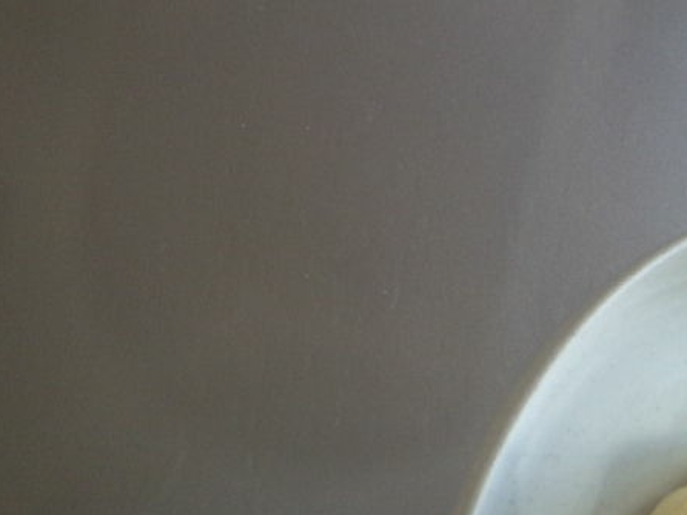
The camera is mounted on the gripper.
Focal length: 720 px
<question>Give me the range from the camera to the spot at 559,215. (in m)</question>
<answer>0.330</answer>
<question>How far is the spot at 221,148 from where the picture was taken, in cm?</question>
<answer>28.1</answer>
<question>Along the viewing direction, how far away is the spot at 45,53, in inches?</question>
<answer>10.2</answer>
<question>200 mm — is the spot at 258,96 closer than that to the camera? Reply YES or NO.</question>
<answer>NO.</answer>
